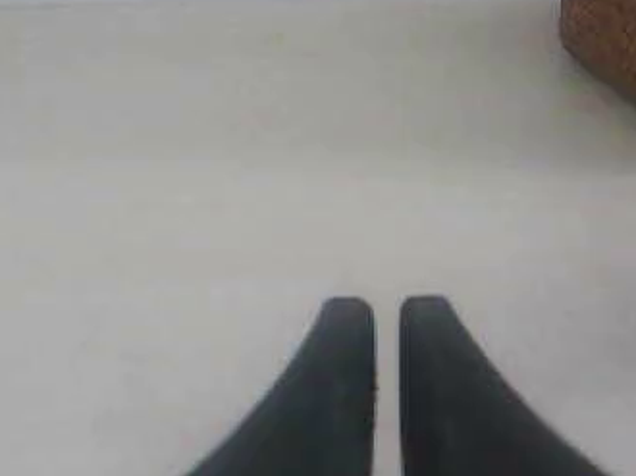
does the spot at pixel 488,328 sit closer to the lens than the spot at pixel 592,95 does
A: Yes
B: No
A: Yes
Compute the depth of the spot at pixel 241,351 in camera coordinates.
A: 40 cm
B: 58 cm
A: 40 cm
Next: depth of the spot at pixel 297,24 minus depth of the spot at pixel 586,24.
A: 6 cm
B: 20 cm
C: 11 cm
C: 11 cm
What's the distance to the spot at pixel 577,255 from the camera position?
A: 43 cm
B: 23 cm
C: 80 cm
A: 43 cm
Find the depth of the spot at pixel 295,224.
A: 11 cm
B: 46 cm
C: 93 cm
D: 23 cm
B: 46 cm
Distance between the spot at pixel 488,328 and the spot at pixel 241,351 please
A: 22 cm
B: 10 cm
B: 10 cm
